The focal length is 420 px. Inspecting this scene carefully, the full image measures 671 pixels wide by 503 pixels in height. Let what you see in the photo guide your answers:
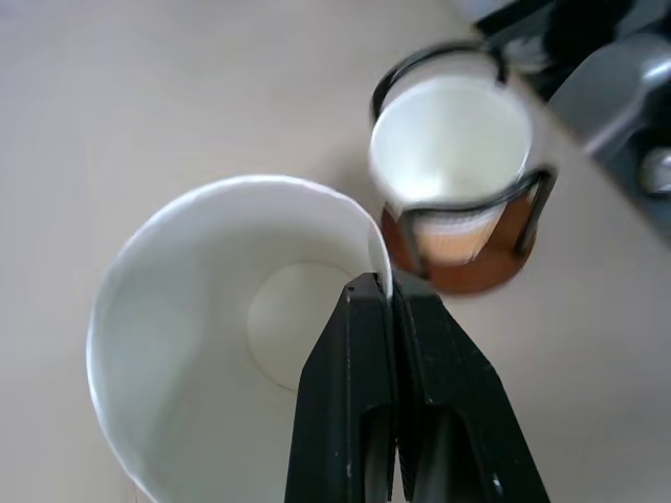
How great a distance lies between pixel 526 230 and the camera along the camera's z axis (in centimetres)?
26.7

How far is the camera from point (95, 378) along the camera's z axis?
0.080m

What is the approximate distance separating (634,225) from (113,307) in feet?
0.983

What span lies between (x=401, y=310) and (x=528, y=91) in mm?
297

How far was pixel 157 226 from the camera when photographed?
87mm

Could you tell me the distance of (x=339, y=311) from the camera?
7.5 cm

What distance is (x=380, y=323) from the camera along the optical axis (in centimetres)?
7.1

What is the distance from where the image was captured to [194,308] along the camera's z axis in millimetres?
115

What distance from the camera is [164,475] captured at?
0.262 feet

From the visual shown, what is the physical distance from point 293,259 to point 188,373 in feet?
0.169

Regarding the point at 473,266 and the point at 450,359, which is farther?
the point at 473,266

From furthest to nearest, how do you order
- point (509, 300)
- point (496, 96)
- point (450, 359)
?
point (509, 300), point (496, 96), point (450, 359)

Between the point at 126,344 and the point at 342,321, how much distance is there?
0.161ft

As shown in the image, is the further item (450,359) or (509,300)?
(509,300)

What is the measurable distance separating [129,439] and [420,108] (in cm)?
20.8

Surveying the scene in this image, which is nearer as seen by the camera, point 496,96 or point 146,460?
point 146,460

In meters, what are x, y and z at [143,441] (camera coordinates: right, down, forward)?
(-0.039, 0.038, 0.082)

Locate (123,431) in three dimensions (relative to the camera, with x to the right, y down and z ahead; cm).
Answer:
(-4.2, 3.5, 8.0)

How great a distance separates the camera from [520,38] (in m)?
1.008

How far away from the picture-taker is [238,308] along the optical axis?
0.481ft

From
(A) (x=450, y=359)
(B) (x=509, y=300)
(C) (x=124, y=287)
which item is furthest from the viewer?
(B) (x=509, y=300)

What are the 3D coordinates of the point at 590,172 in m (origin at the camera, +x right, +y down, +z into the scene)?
(0.173, -0.055, 0.278)
